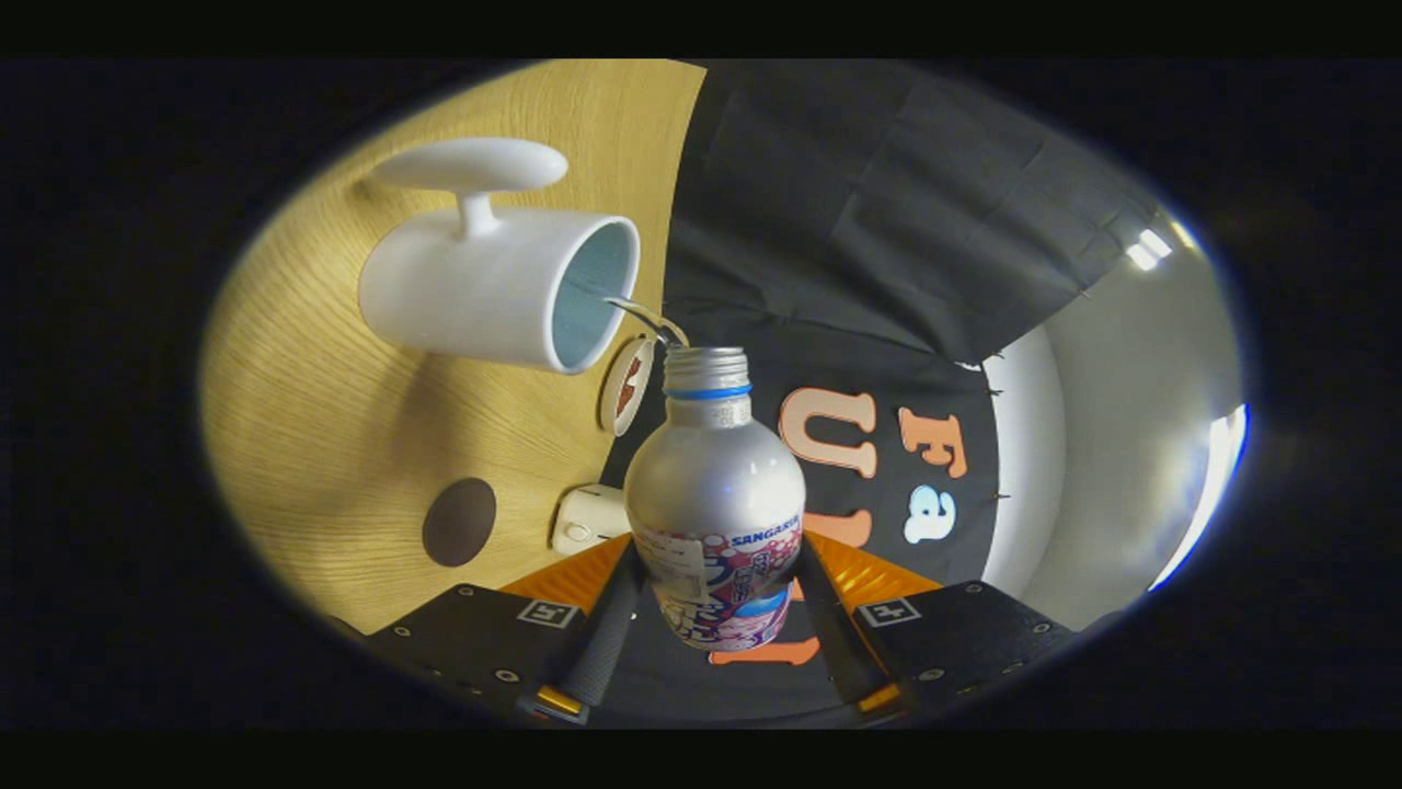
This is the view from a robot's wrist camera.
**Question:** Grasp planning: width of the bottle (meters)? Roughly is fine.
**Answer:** 0.06

